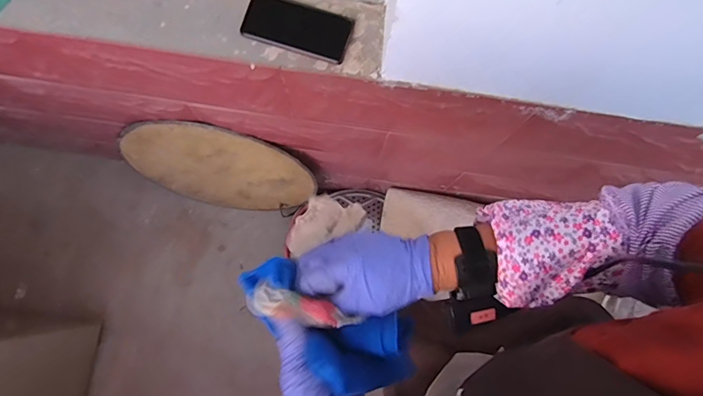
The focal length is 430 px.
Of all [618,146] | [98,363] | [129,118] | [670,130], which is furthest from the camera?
[98,363]

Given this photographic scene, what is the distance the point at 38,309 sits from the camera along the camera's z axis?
1.367 m

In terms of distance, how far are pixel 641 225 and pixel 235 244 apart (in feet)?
3.893

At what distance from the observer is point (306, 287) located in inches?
14.69

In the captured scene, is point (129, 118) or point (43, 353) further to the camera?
point (43, 353)

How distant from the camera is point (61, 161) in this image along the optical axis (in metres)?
1.380

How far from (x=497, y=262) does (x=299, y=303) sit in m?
0.172

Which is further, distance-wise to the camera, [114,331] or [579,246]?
[114,331]

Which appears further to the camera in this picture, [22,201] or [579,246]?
[22,201]

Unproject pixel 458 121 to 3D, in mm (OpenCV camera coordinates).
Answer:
(177, -126, 705)

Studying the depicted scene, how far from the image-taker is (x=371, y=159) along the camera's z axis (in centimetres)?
100.7

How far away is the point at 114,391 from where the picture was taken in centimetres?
128.9

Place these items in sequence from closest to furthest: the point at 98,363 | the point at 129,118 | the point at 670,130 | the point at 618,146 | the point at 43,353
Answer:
1. the point at 670,130
2. the point at 618,146
3. the point at 129,118
4. the point at 43,353
5. the point at 98,363

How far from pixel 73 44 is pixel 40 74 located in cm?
18.9

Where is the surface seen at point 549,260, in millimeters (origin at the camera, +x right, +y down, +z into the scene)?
(163, 52, 352)

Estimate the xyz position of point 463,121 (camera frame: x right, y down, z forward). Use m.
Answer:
(0.185, -0.125, 0.703)

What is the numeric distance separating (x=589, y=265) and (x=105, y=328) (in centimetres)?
142.0

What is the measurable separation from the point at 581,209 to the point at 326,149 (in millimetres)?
661

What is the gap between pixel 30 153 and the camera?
4.455 ft

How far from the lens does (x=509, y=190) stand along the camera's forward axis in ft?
3.619

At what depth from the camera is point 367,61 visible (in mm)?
630

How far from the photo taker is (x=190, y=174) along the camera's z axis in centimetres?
116.2

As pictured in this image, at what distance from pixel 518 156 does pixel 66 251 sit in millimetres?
1411
